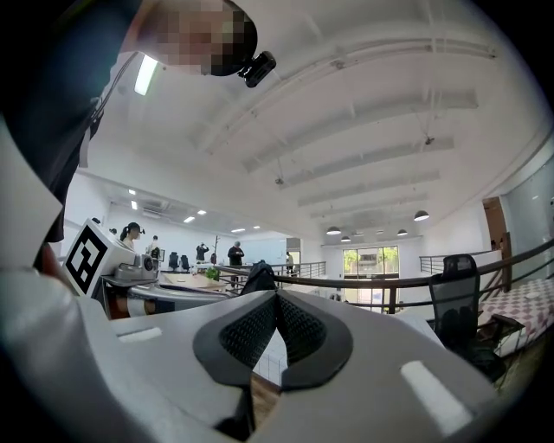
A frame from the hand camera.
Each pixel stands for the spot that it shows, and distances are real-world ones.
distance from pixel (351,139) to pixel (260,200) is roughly 2.72 meters
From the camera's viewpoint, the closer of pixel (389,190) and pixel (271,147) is pixel (271,147).
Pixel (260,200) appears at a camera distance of 3.68 meters.
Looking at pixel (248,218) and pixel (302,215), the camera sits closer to pixel (248,218).
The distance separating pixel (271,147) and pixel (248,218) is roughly 1.85 meters.
